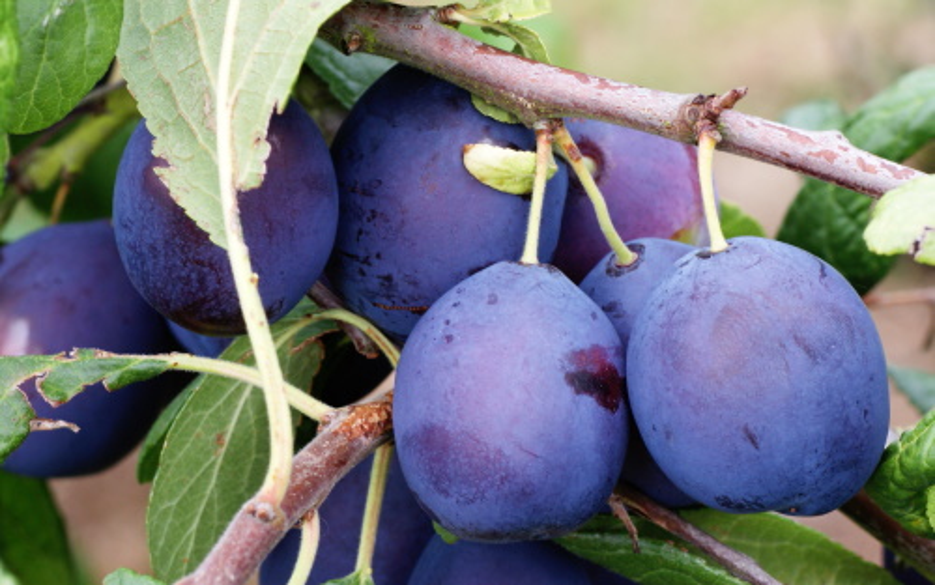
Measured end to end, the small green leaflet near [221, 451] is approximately 0.049 metres.
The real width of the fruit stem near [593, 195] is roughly 0.002 metres.
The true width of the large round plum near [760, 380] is 0.038 metres.
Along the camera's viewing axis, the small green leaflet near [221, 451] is 0.281 metres out.
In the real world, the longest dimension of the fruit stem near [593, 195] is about 0.022 metres.
